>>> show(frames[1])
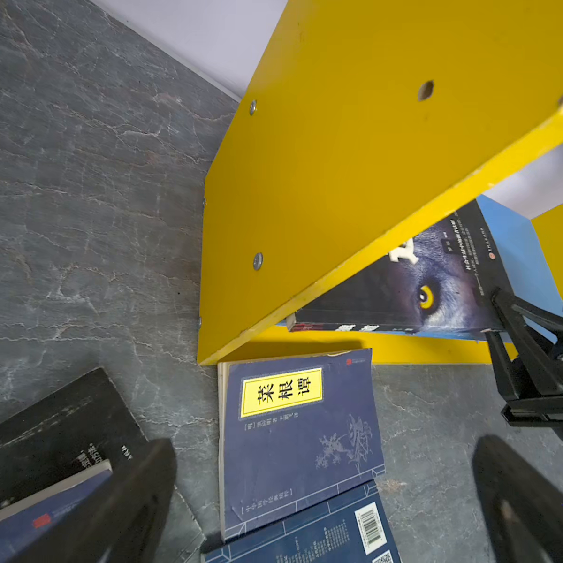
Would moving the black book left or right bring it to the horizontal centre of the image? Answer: right
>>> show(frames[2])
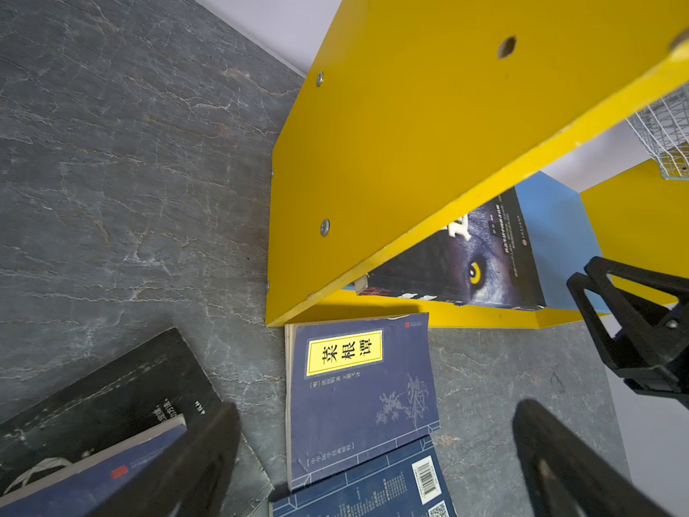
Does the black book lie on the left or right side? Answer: right
